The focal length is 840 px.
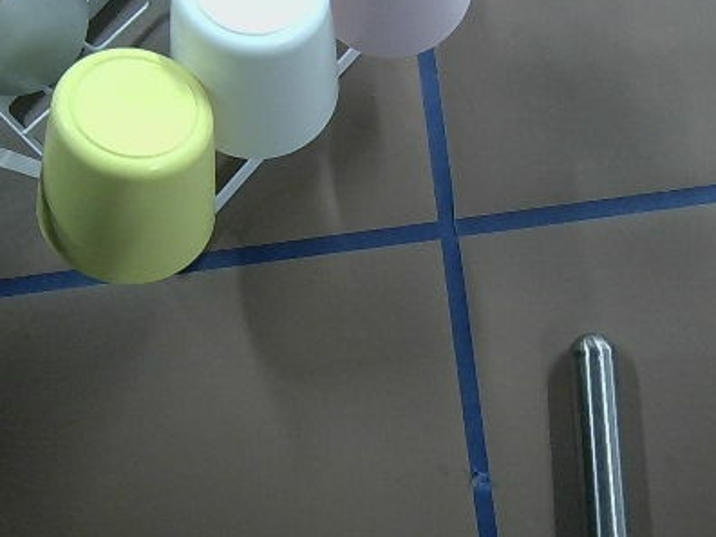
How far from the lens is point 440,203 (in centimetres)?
45.0

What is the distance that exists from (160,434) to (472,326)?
17.7 centimetres

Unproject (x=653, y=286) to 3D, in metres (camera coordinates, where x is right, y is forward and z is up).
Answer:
(0.156, 0.432, -0.010)

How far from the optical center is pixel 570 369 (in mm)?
434

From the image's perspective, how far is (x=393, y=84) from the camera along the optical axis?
458 millimetres

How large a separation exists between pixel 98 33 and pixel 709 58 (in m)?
0.33

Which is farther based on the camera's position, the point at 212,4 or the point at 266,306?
the point at 266,306

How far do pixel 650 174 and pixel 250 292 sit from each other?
0.22 m

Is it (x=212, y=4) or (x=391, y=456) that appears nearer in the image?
(x=212, y=4)

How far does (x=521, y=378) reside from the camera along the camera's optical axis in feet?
1.44

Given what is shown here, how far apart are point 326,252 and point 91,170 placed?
0.17m

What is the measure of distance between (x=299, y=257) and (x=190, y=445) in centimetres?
11.5

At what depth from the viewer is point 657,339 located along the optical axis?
43.0cm

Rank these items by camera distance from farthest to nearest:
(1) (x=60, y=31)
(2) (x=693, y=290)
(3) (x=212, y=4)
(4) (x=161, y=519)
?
1. (4) (x=161, y=519)
2. (2) (x=693, y=290)
3. (1) (x=60, y=31)
4. (3) (x=212, y=4)

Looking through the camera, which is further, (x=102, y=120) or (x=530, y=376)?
(x=530, y=376)

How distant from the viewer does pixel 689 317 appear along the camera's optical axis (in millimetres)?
428

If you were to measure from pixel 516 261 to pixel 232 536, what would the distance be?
0.21m

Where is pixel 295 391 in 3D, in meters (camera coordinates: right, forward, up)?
(-0.033, 0.453, -0.066)

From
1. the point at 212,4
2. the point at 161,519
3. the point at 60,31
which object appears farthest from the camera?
the point at 161,519

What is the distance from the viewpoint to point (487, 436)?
43.8 cm

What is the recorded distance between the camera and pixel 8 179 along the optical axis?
482mm

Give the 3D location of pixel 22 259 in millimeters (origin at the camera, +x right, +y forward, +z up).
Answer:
(-182, 477, 5)

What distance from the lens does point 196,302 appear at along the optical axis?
46.3 centimetres
